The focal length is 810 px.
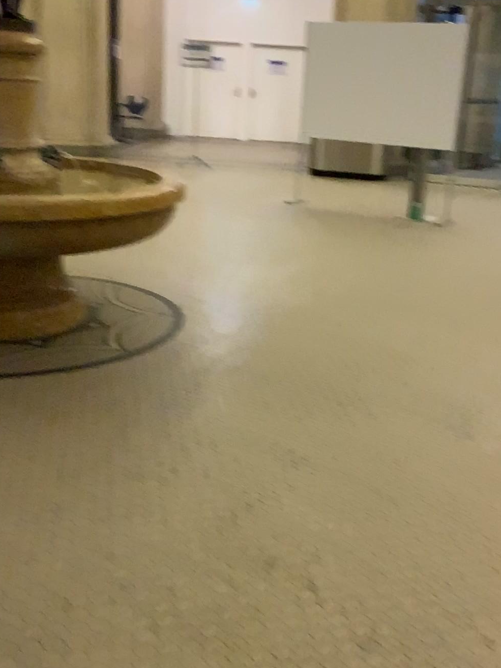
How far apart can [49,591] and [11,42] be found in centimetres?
286

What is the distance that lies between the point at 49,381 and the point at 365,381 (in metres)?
1.46

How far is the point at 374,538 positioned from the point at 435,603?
1.13ft

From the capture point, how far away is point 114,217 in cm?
380

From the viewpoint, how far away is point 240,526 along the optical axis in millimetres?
2566

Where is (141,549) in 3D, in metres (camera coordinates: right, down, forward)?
(-0.32, 0.64, 2.42)

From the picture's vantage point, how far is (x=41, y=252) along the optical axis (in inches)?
148

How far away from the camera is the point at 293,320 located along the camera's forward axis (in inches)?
185

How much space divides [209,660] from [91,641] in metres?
0.30

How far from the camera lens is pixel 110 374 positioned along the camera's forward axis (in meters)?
3.83

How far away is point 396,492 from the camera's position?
2.82 meters

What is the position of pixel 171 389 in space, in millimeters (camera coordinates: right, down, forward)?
(-353, 249, 3667)

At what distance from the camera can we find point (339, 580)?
2314mm

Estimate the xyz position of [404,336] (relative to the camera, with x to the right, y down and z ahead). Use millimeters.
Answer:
(866, 12, 4541)

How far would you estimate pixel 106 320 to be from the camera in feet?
14.8

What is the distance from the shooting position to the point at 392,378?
3913 mm
